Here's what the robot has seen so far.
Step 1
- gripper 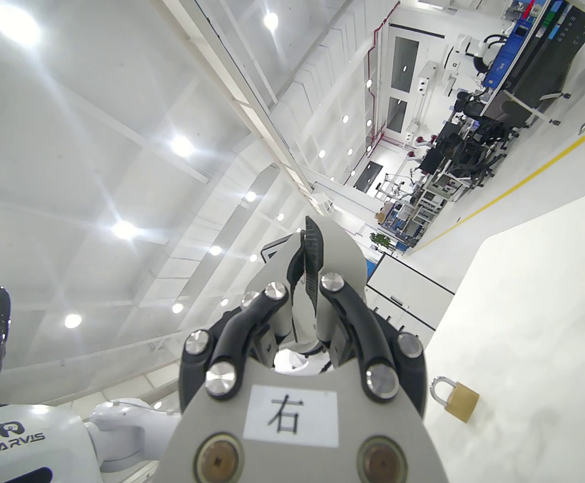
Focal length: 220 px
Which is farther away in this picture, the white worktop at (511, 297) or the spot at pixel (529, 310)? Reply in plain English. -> Farther: the white worktop at (511, 297)
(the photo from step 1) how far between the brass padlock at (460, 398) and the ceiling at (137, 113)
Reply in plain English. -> roughly 2.99 meters
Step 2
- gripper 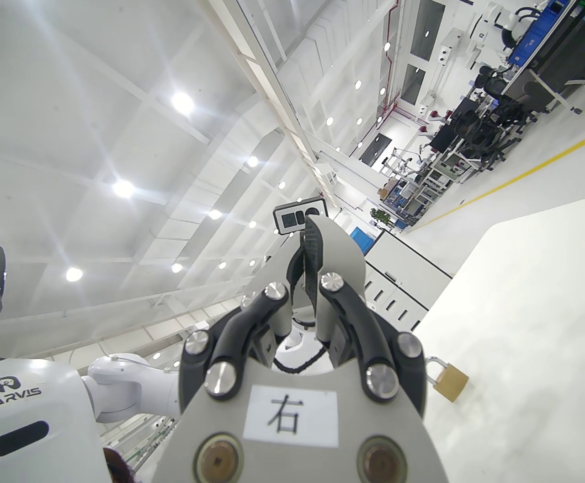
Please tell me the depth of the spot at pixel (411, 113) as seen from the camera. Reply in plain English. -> I'd say 5.49 meters.
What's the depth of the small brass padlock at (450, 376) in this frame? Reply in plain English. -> 0.31 meters from the camera.
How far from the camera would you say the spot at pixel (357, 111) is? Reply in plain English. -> Approximately 5.19 meters.
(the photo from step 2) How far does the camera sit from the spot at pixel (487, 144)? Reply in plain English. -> I'd estimate 3.33 meters.
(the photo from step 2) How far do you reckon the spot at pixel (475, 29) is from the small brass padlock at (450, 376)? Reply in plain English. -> My estimate is 4.33 meters.
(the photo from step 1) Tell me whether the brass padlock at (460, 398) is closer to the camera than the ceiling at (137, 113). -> yep
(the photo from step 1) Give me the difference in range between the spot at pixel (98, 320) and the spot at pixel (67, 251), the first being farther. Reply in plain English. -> Around 0.64 meters, I think.
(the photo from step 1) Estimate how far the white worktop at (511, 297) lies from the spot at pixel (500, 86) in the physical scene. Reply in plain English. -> roughly 2.78 meters
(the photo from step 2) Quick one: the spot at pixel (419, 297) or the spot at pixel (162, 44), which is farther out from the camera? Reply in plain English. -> That would be the spot at pixel (162, 44).
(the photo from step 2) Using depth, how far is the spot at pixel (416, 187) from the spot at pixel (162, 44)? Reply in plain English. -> My estimate is 5.10 meters.
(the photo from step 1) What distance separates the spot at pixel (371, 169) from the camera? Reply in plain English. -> Depth: 5.84 meters.
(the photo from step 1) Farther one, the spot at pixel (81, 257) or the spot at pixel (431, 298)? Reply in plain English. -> The spot at pixel (81, 257), by depth.
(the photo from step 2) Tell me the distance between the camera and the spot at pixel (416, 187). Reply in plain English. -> The depth is 5.00 meters.
